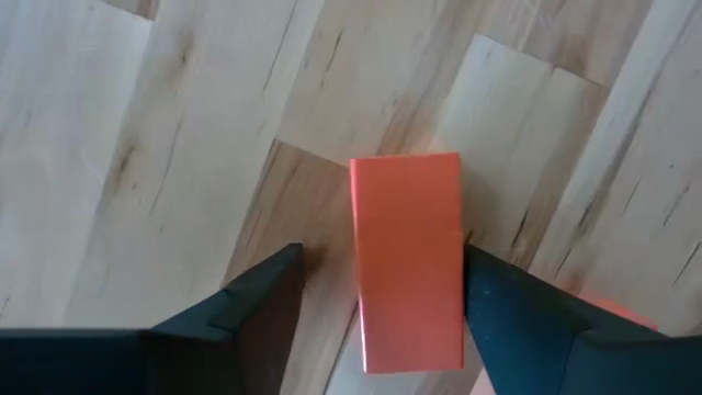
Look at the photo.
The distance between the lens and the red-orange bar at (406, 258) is 9.2 cm.
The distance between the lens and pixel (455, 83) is 10.0 cm.
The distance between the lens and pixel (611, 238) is 10.5 cm.
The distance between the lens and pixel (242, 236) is 10.7 cm.
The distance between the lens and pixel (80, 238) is 10.7 cm.
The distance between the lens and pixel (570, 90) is 10.0 cm.
